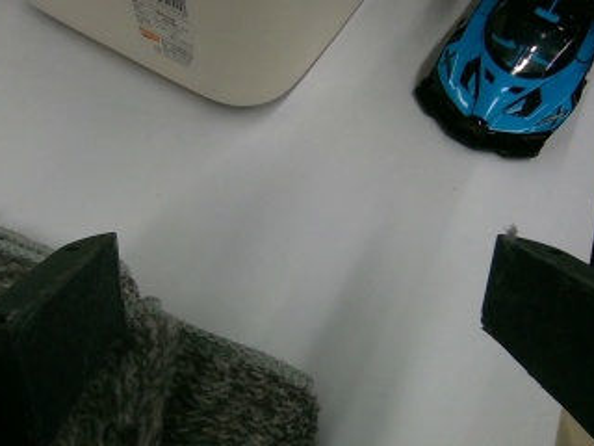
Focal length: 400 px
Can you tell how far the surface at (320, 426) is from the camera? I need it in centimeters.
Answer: 14.6cm
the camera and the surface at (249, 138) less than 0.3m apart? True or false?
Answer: true
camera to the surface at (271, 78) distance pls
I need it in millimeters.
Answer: 182mm
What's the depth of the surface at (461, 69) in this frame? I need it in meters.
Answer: 0.201m
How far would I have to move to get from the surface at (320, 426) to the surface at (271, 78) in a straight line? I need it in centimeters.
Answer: 14.5cm
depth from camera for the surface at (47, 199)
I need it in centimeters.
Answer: 16.7cm
